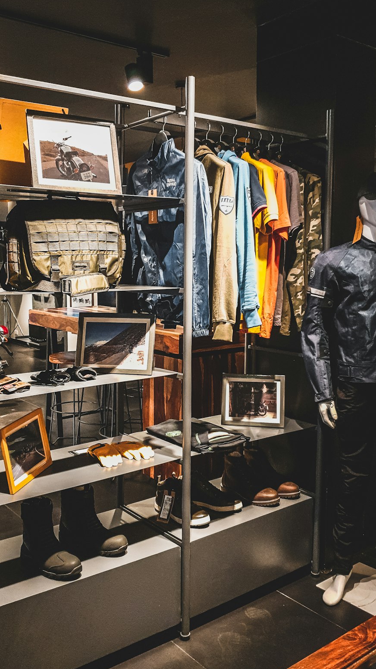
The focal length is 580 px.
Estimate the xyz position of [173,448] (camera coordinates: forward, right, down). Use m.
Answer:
(2.67, -0.07, 0.53)

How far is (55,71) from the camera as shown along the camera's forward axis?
4493 mm

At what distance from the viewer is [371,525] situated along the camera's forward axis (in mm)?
3260

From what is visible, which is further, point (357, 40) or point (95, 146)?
point (357, 40)

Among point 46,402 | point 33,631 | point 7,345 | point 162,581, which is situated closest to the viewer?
point 33,631

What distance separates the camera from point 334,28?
2835 mm

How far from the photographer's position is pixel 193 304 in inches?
98.9

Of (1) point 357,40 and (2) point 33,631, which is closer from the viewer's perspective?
(2) point 33,631

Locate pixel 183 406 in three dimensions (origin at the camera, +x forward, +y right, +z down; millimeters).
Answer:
(2438, -21, 306)

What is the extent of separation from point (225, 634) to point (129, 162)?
8.27 metres

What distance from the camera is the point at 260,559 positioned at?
2.81 m

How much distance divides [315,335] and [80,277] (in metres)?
1.19

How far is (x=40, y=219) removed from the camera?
2.08m

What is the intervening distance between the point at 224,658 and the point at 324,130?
247cm

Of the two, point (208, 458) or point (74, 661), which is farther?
point (208, 458)

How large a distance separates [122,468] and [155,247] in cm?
102

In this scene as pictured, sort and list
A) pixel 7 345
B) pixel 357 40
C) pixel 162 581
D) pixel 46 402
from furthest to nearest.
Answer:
pixel 7 345, pixel 46 402, pixel 357 40, pixel 162 581

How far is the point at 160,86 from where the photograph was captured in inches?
193

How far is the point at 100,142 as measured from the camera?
2.21 metres

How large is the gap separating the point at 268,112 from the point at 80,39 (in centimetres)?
142

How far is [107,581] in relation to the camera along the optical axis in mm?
2267

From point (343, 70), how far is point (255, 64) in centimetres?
157

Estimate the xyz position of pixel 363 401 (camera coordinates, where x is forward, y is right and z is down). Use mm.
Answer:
(2723, 826, 316)
